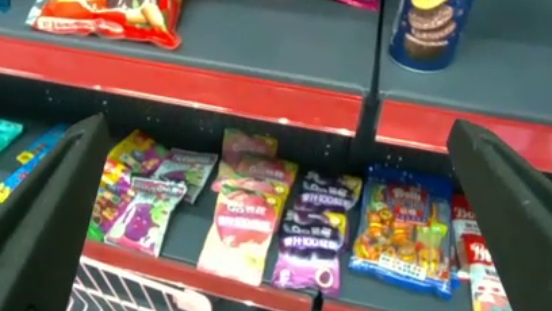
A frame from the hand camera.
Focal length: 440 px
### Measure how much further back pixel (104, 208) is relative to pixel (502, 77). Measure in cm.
Depth difference is 32.5 cm.

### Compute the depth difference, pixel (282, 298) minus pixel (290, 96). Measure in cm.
Pixel (282, 298) is 28.3 cm farther back.

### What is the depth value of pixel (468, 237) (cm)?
Estimated at 77.1 cm.

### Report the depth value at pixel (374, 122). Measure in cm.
Depth: 44.3 cm.

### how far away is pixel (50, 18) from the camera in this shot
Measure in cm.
The camera is 48.0 cm from pixel (50, 18).

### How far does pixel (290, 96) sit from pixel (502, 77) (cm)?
Around 21.6 cm, point to point.

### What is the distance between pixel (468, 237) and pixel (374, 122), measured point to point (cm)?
My estimate is 43.4 cm.

